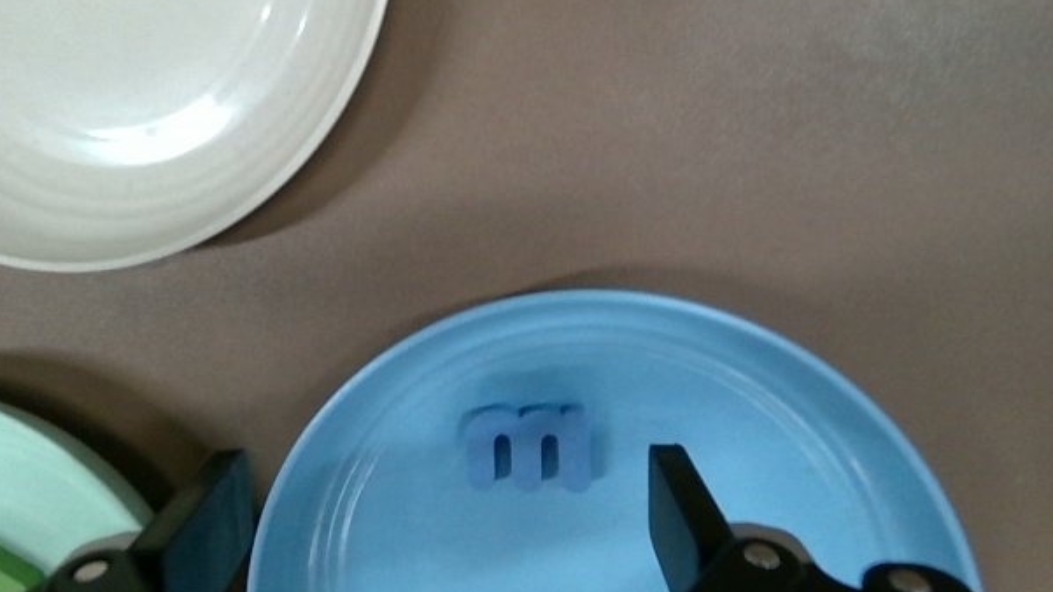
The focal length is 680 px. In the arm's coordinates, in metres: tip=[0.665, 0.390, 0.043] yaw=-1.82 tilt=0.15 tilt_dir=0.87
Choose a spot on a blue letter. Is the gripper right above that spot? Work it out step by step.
Blue letter: pixel (531, 445)
Spot straight below the gripper: (476, 404)
Offset right in the image ≈ 0.016 m
Offset up in the image ≈ -0.011 m
Image right, in the arm's axes = (cos(yaw), sin(yaw)) = (cos(-1.82), sin(-1.82)) = (-0.247, -0.969)
Image up, in the arm's axes = (-sin(yaw), cos(yaw)) = (0.969, -0.247)
Move = offset right * image right + offset up * image up = 0.016 * (-0.247, -0.969) + (-0.011) * (0.969, -0.247) = (-0.015, -0.013) m
New position = tip + move = (0.665, 0.390) + (-0.015, -0.013) = (0.650, 0.377) m
Length of the move = sqrt((-0.015)^2 + (-0.013)^2) = 0.01985 m
Lined up (within 0.02 m)? 0.01985 < 0.02, so yes
